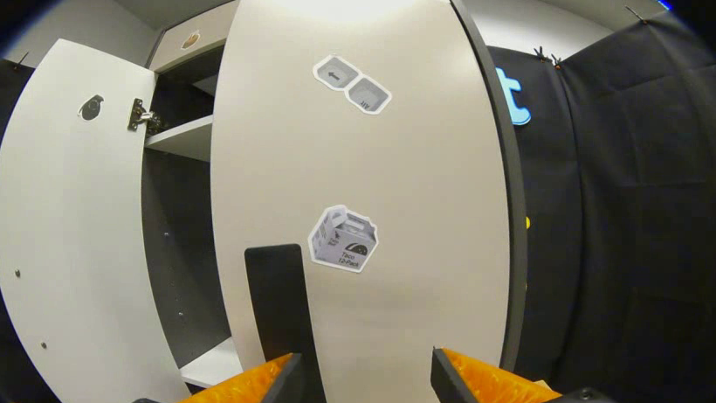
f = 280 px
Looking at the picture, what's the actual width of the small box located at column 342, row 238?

2.2 in

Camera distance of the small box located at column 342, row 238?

9.4 in

